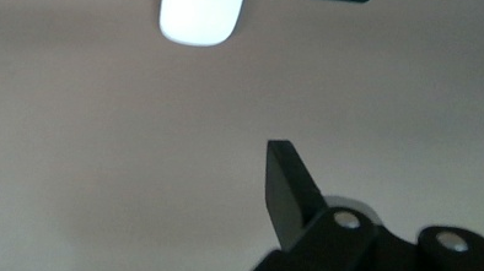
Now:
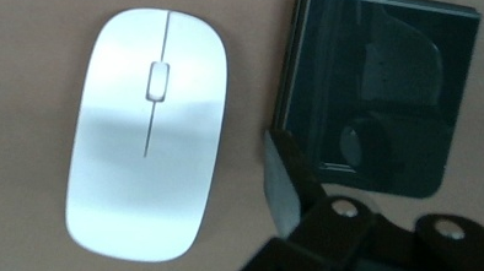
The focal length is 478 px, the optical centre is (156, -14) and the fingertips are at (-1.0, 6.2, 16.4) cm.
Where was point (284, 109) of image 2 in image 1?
out of view
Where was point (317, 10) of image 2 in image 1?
out of view
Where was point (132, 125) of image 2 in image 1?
out of view
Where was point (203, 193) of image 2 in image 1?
[238, 3]
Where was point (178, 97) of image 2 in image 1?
out of view
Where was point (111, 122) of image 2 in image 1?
out of view
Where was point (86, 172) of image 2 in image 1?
out of view
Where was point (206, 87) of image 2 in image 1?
out of view
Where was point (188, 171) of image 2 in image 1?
out of view
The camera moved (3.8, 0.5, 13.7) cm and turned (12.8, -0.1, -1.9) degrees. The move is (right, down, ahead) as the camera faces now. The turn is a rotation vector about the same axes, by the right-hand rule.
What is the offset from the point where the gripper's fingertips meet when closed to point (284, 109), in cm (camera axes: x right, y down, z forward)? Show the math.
Same point in image 1: out of view, so can't triangulate
Depth ≈ 19.2 cm
Right of the camera = (x - centre x) · depth / focal length = (284 - 156) · 19.2 / 478 = 5.1 cm
Down from the camera = (y - centre y) · depth / focal length = (109 - (-14)) · 19.2 / 478 = 4.9 cm
Offset = (right, down, depth) - fingertips = (5.1, 4.9, 19.2) - (-1.0, 6.2, 16.4) = (6.1, -1.3, 2.8) cm
Would the fingertips close on that exact spot? no
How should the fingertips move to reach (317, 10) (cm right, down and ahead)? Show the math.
Same point in image 1: out of view, so can't triangulate
Depth ≈ 18.6 cm
Right of the camera = (x - centre x) · depth / focal length = (317 - 156) · 18.6 / 478 = 6.3 cm
Down from the camera = (y - centre y) · depth / focal length = (10 - (-14)) · 18.6 / 478 = 0.9 cm
Offset = (right, down, depth) - fingertips = (6.3, 0.9, 18.6) - (-1.0, 6.2, 16.4) = (7.3, -5.3, 2.2) cm
Would the fingertips close on that exact spot? no
